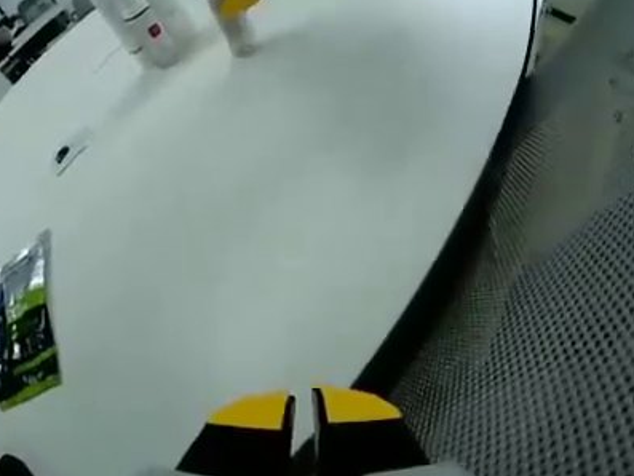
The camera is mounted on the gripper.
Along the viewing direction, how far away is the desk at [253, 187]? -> Approx. 9 inches
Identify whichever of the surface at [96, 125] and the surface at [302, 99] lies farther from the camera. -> The surface at [96, 125]
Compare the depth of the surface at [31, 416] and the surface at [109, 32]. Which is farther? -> The surface at [109, 32]
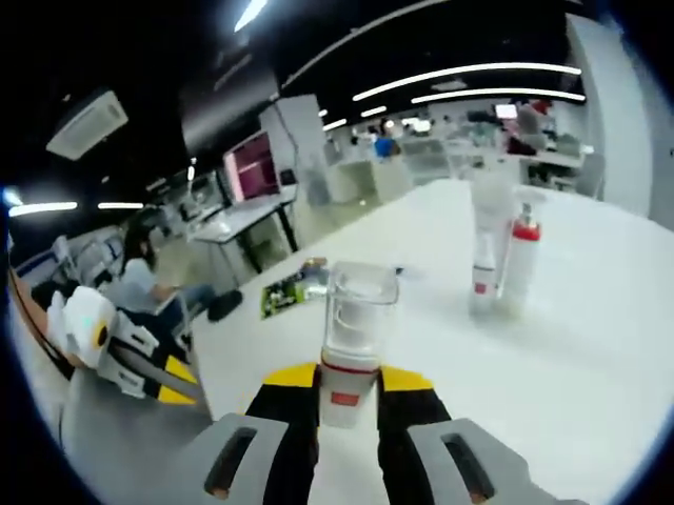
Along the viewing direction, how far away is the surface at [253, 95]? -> Approx. 17 inches
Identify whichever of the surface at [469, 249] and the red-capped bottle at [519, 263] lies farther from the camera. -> The surface at [469, 249]
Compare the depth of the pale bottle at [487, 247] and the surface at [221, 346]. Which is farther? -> The surface at [221, 346]
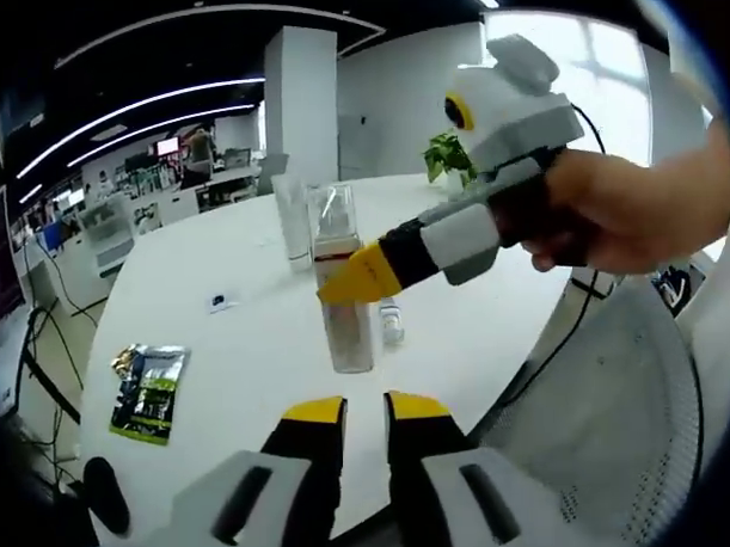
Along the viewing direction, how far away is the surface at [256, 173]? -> Approx. 87 inches
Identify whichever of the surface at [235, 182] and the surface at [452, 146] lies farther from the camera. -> The surface at [235, 182]
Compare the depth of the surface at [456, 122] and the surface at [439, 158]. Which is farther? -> The surface at [439, 158]
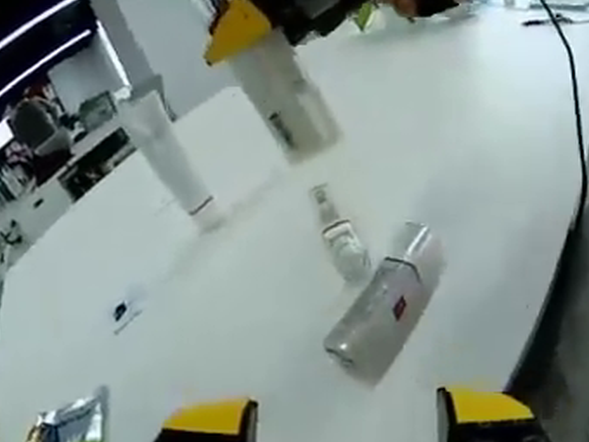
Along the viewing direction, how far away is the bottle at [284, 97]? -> Approx. 9 inches
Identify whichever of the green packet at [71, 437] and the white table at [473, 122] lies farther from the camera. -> The white table
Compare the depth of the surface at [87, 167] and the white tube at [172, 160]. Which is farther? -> The surface at [87, 167]
